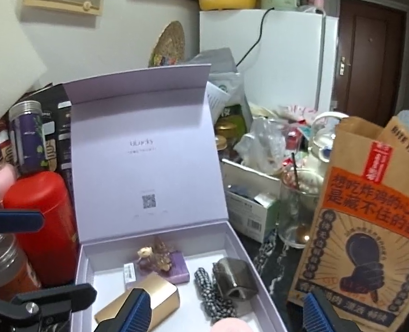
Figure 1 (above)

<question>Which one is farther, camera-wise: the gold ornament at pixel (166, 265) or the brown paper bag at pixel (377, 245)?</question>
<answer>the gold ornament</answer>
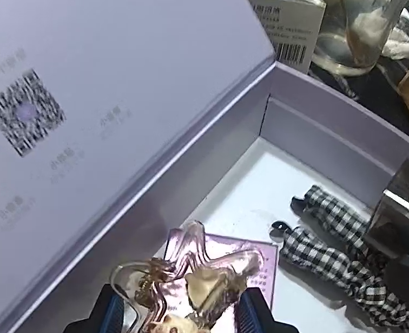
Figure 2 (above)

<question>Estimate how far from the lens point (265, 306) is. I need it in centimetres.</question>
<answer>about 10.1 cm</answer>
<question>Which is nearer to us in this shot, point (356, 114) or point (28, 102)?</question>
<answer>point (28, 102)</answer>
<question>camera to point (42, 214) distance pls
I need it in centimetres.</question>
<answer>about 8.9 cm</answer>
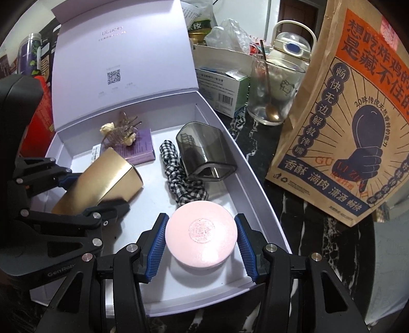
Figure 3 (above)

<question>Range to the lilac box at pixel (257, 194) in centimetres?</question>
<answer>about 11.4 cm</answer>
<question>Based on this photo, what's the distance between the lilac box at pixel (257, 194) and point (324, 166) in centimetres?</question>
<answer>about 8.1 cm</answer>
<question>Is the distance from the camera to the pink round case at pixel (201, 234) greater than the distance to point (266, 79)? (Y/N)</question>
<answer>N</answer>
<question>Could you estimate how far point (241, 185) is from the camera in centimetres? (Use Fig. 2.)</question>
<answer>about 17.8 cm</answer>
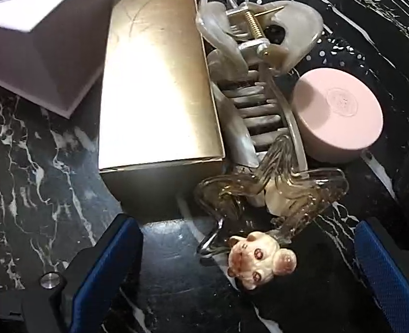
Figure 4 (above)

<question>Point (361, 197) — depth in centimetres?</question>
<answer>about 13.8 cm</answer>
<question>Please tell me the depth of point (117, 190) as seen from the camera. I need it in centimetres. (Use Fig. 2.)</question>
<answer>about 10.6 cm</answer>
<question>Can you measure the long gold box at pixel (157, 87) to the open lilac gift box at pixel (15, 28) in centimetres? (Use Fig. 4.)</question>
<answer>about 6.8 cm</answer>
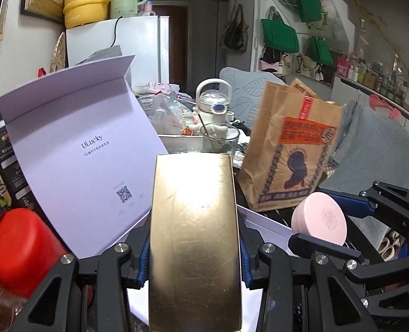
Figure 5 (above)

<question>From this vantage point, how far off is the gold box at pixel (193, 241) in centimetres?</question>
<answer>about 8.4 cm</answer>
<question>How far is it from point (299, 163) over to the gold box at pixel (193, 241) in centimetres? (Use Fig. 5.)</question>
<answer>about 28.3 cm</answer>
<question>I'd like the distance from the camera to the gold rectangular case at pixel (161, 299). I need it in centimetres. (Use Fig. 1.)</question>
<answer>about 29.1 cm</answer>
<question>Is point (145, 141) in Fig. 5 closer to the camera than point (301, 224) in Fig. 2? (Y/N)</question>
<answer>N</answer>
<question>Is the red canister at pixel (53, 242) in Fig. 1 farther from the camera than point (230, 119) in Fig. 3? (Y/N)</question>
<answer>Y</answer>
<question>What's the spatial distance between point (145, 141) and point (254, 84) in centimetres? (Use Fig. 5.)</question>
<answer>about 61.7 cm</answer>
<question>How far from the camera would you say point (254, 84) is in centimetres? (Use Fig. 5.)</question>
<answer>about 72.6 cm</answer>
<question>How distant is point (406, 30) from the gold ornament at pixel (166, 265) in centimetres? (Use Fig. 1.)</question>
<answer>about 390.0 cm</answer>
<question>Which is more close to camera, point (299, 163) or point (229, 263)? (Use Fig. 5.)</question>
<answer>point (229, 263)</answer>
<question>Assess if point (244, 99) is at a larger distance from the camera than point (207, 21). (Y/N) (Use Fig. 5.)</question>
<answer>N</answer>
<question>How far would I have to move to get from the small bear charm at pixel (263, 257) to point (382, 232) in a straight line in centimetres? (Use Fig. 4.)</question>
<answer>about 4.4 cm</answer>
